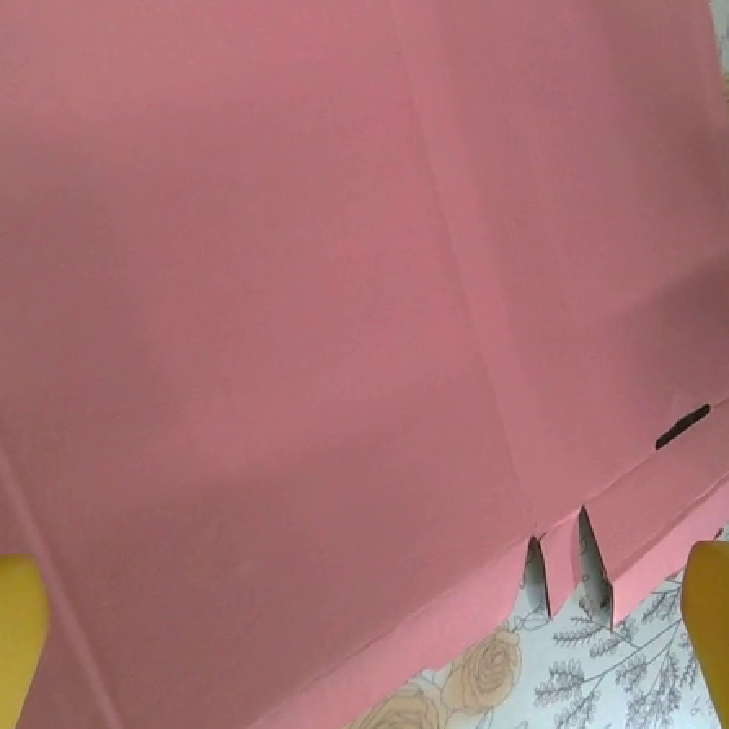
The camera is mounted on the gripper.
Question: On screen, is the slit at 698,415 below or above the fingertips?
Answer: above

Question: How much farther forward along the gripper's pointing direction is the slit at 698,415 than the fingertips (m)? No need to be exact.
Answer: 0.16 m

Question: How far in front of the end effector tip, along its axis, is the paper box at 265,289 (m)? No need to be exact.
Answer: 0.09 m

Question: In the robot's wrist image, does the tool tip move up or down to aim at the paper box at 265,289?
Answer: up

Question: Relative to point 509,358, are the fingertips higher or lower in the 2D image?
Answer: lower

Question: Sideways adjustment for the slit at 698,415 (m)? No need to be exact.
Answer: right: 0.15 m

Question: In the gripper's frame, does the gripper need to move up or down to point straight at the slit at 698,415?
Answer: down

